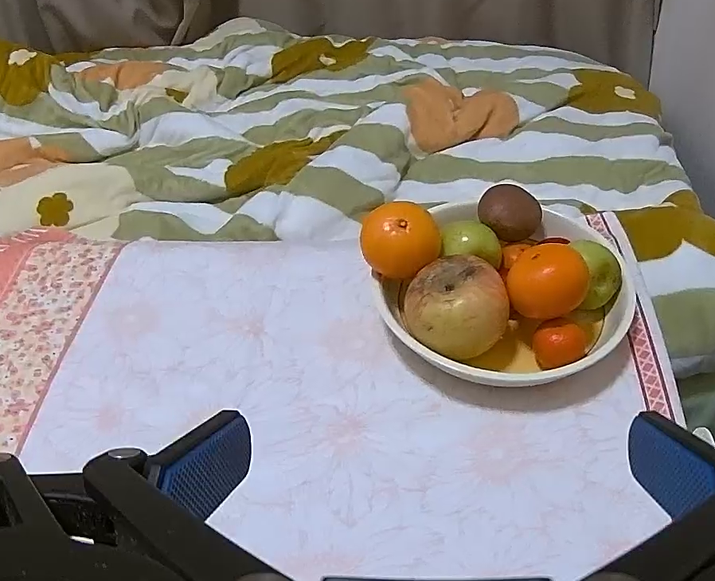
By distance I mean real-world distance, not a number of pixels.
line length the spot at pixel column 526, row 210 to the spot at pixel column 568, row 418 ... 17 centimetres
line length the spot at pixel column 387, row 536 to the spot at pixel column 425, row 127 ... 79 centimetres
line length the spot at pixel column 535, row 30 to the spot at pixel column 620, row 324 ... 133 centimetres
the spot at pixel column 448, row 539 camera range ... 32 centimetres
